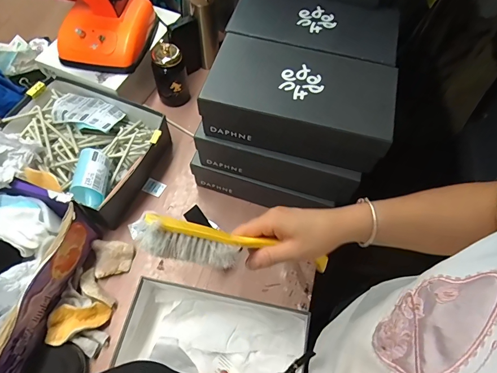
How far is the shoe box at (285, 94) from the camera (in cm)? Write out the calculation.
Edges: (205, 81), (393, 123)
Actual span parallel to the image plane ≈ 32.8 cm
Apparent span = √((393 − 205)² + (123 − 81)²) = 193 px
Focal length ≈ 340 px
Distance from the camera = focal length × actual span / apparent span = 340 × 32.8 / 193 = 57.8 cm
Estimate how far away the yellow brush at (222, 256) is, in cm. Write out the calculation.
Edges: (140, 230), (323, 271)
Actual span parallel to the image plane ≈ 20.4 cm
Apparent span = √((323 − 140)² + (271 − 230)²) = 188 px
Distance from the camera = focal length × actual span / apparent span = 340 × 20.4 / 188 = 36.9 cm
